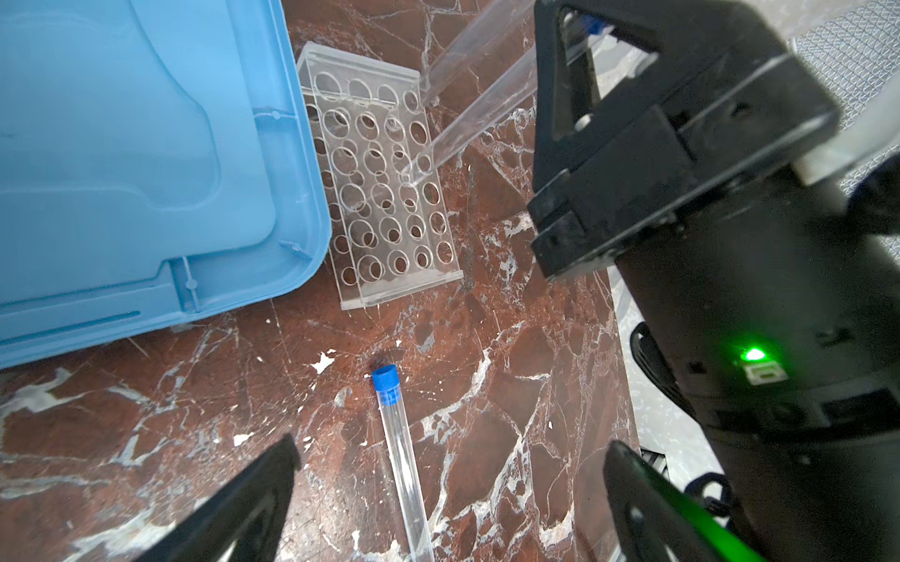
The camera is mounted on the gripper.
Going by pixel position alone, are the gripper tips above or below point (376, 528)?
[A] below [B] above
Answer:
[B]
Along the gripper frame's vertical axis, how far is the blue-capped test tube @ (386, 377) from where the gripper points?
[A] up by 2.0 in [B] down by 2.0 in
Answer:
[B]
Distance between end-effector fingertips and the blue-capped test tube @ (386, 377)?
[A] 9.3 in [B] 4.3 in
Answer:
[B]
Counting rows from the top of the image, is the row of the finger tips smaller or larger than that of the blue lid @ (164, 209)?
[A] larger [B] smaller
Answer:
[A]
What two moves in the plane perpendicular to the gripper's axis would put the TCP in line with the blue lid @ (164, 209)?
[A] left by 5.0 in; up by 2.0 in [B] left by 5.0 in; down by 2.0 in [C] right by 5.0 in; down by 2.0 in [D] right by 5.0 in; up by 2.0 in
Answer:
[A]
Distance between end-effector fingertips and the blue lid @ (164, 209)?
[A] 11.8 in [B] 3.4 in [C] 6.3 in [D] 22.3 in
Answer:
[C]
